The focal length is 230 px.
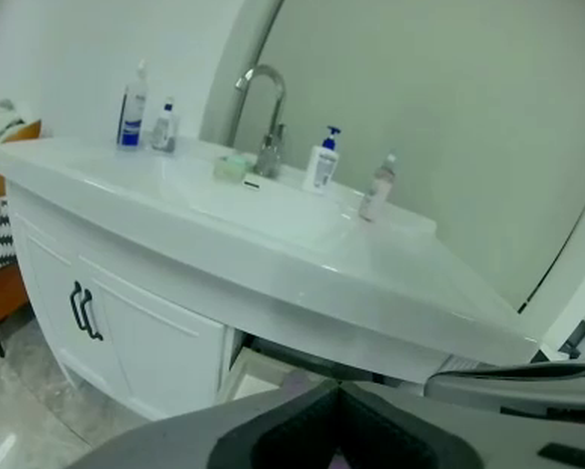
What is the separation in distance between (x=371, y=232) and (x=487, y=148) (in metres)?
0.625

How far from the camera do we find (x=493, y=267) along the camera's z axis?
2.407 feet

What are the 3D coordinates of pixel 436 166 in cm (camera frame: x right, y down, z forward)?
(49.8, -25.9, 70.4)

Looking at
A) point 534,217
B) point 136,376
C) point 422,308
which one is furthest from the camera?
point 534,217

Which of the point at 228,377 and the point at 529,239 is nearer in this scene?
the point at 228,377

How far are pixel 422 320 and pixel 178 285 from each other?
0.907ft

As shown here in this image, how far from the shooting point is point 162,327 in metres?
0.307

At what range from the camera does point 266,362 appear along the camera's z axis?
316mm

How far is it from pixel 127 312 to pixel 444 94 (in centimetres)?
102.9

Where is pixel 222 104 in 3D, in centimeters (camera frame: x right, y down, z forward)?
(-24.2, -43.5, 73.5)

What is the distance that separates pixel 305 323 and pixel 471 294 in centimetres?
23.1

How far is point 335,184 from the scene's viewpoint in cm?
63.5

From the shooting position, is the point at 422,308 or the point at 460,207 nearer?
the point at 422,308

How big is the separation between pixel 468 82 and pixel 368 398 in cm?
98.5

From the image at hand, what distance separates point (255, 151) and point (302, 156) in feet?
0.572

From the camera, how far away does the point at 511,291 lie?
0.734 m

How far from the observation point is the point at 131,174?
447 mm

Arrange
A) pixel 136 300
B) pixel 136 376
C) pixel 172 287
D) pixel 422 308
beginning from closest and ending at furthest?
pixel 422 308 → pixel 172 287 → pixel 136 300 → pixel 136 376

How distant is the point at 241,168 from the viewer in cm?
56.7

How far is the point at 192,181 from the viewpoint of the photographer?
58.1 cm

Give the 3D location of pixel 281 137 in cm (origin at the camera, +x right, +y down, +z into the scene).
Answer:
(-3.2, -23.8, 55.7)

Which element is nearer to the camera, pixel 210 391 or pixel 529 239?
pixel 210 391

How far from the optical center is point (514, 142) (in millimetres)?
592
